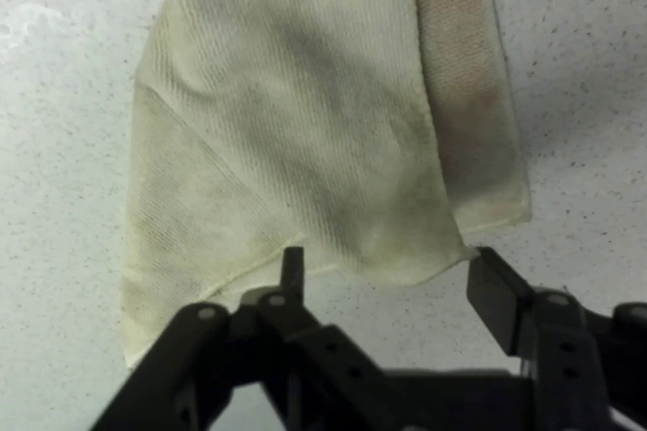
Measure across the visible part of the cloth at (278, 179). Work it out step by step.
True size ≈ 20.9 cm
Edges: (130, 179), (525, 179)
Apparent size = 525 − 130 = 395 px
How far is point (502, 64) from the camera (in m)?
0.21
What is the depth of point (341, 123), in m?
0.21
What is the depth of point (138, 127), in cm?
21.9
